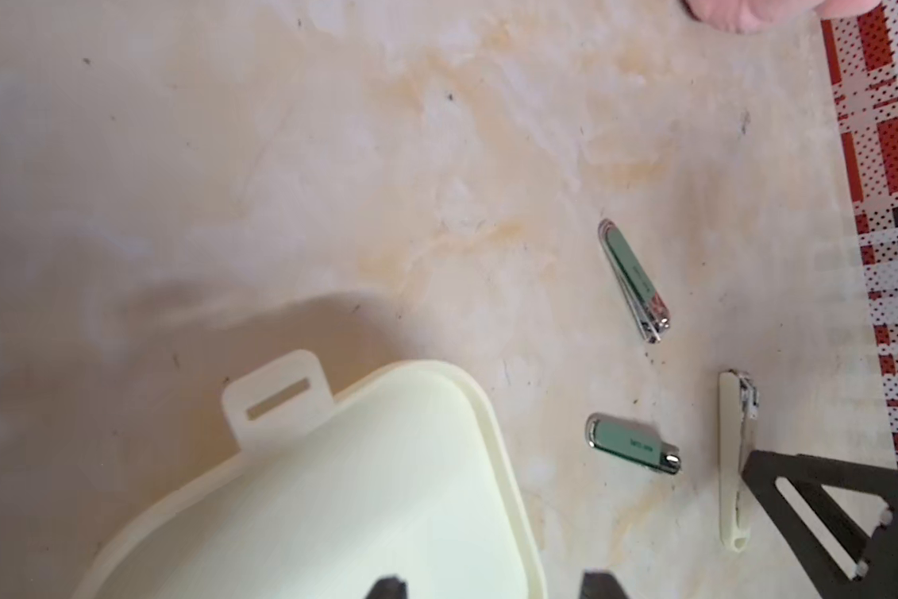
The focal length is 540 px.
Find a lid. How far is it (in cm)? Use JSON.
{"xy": [298, 573], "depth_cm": 13.4}
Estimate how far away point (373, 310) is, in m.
0.157
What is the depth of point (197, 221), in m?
0.129
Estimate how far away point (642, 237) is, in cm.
25.4
